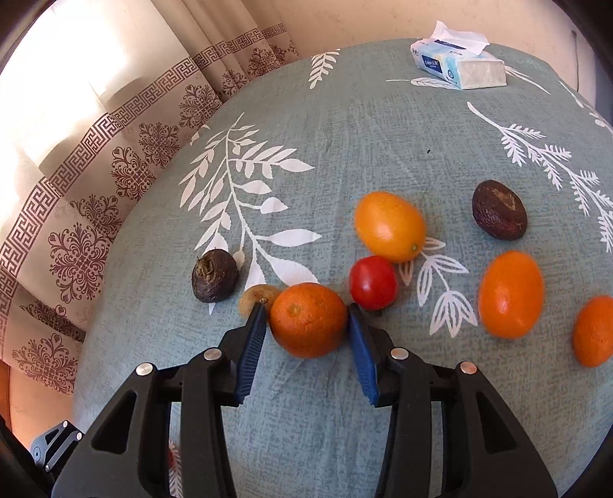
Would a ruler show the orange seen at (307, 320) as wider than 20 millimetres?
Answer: Yes.
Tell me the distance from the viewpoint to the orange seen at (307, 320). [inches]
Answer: Approx. 4.1 inches.
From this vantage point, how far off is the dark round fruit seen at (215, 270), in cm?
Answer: Approx. 15.9 centimetres.
